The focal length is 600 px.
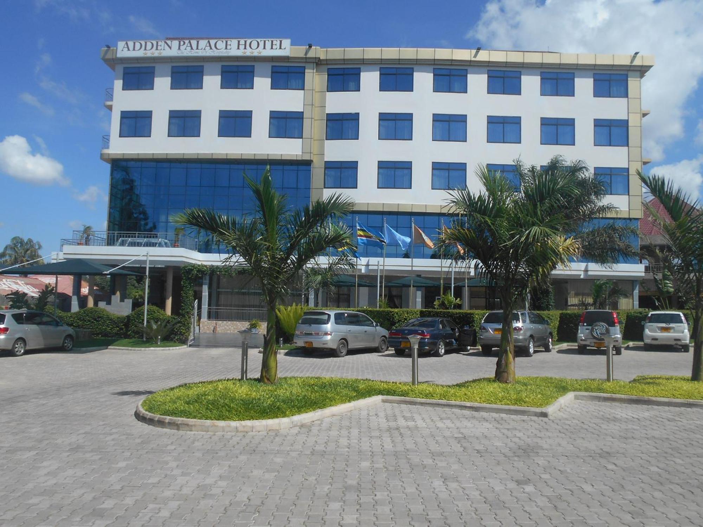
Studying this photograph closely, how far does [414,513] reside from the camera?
546cm

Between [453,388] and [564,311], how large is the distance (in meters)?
20.1

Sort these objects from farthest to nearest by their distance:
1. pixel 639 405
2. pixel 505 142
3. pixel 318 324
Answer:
pixel 505 142
pixel 318 324
pixel 639 405

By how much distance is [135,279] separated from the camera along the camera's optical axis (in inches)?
1820

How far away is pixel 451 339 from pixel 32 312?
1564cm

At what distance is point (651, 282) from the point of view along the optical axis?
4356cm

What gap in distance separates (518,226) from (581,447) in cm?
524

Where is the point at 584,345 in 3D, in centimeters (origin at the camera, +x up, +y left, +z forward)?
(-328, -936, 2400)

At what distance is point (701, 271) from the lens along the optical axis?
12.9 meters

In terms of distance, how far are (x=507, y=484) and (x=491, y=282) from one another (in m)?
7.42

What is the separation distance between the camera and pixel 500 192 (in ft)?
41.3

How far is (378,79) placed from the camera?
3866cm

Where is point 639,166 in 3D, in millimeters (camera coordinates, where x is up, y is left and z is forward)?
(6343, -18731, 38875)

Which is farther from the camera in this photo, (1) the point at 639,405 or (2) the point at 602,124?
(2) the point at 602,124

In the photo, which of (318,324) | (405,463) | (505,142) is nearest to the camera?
(405,463)

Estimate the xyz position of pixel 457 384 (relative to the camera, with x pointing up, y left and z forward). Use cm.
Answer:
(-256, -224, 1259)

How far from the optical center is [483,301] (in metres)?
38.8

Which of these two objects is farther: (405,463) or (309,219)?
(309,219)

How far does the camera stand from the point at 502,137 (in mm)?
38562

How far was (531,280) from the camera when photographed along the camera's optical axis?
41.5ft

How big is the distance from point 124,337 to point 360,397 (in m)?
18.6

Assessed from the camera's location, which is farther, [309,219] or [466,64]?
[466,64]

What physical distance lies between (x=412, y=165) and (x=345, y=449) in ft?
105
